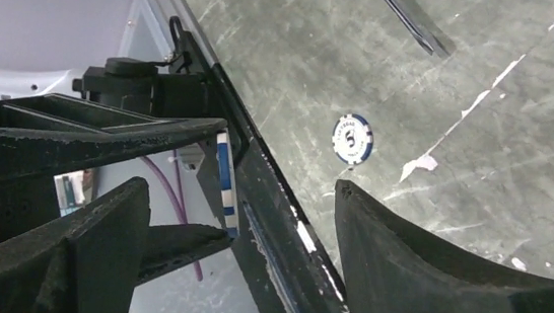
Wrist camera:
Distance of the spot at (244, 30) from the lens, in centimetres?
46.4
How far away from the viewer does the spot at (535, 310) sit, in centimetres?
4.7
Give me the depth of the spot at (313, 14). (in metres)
0.379
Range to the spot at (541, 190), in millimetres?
248
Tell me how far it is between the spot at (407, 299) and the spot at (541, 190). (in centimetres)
20.9
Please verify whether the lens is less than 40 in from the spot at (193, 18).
Yes
